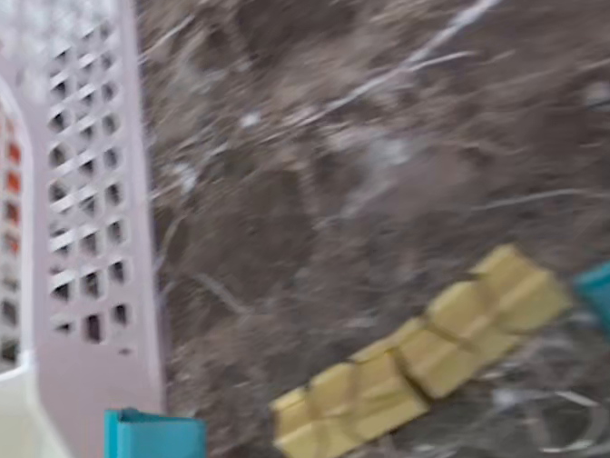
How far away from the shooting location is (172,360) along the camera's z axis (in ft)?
0.959

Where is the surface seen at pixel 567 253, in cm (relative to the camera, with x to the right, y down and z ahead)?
(8.3, 0.9, 25.0)

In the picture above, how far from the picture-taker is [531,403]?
23.7 centimetres

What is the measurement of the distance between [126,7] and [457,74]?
0.207 metres

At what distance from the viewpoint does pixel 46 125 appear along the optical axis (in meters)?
0.267

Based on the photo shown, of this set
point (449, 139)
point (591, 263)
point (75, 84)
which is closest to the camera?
point (591, 263)

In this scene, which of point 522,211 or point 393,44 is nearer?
point 522,211

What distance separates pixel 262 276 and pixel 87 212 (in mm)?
87

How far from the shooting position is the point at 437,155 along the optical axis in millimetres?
279

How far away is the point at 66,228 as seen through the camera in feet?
0.845

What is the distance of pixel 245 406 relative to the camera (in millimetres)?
271

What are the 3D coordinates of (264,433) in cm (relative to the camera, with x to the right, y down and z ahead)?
(-1.8, 8.1, 26.4)

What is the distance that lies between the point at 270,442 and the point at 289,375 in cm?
2.7

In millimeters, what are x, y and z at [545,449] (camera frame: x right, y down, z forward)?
(72, 67, 230)

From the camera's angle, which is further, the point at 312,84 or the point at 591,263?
the point at 312,84

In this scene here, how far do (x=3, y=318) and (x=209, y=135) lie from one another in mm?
149

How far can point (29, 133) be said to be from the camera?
25.2cm

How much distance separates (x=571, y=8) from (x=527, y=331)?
11.9 cm

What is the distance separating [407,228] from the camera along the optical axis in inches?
10.77

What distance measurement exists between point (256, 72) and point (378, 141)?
0.261 ft

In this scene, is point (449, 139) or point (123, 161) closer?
point (449, 139)

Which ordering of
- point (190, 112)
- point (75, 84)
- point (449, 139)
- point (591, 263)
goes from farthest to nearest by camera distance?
point (190, 112) → point (75, 84) → point (449, 139) → point (591, 263)

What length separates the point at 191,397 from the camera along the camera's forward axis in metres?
0.282
